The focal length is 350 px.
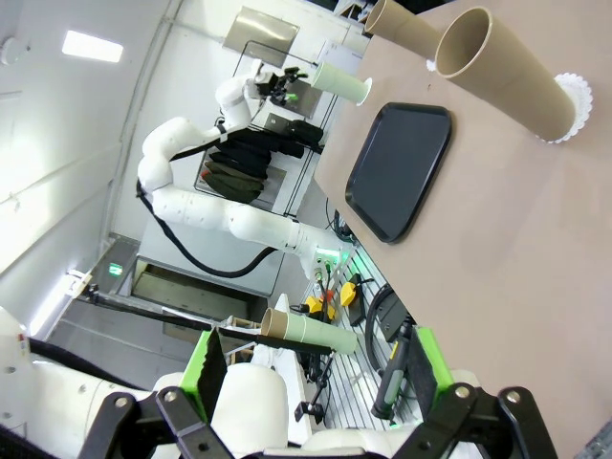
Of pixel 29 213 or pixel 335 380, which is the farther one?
pixel 29 213

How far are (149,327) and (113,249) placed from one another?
1.69 m

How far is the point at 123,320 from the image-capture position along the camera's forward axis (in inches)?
136.18

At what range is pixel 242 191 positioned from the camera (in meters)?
4.19

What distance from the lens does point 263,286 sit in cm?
484.0

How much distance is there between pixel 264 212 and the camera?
3.522ft

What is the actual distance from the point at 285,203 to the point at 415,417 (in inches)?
164.59

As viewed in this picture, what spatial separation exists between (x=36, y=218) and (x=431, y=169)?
3.17 metres

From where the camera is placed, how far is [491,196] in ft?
1.32

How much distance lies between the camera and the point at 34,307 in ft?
9.01

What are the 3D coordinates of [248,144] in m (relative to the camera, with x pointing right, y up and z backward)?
(-0.722, 1.131, -4.039)

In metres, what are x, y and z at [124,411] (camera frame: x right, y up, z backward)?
(-0.055, -0.052, -0.084)

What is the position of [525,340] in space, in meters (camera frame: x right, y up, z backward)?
(0.223, -0.105, -0.295)

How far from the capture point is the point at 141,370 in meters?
3.09

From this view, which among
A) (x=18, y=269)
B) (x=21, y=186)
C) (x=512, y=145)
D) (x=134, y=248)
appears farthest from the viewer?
(x=134, y=248)

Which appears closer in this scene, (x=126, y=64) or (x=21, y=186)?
(x=21, y=186)

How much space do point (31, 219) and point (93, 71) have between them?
4.974 feet

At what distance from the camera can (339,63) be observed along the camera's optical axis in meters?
3.87

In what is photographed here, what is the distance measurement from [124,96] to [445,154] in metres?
4.14

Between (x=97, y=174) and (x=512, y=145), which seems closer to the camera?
(x=512, y=145)

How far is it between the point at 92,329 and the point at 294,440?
128.55 inches

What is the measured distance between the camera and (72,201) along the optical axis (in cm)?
299.9

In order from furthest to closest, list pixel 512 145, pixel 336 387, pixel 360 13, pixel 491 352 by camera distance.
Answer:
pixel 360 13
pixel 336 387
pixel 512 145
pixel 491 352
